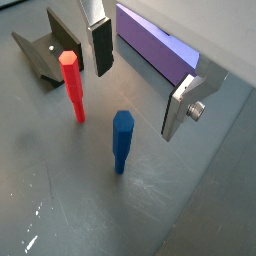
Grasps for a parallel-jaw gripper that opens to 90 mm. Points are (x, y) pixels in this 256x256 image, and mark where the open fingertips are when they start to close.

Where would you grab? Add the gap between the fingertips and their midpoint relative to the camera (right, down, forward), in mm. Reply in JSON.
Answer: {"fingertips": [[56, 86], [88, 77]], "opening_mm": 44, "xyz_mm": [-74, -49, 221]}

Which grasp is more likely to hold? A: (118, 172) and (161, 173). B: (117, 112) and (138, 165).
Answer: B

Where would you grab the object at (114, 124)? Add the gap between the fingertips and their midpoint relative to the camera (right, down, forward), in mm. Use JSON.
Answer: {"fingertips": [[104, 137], [140, 142]], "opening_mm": 44, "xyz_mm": [-3, 11, 188]}

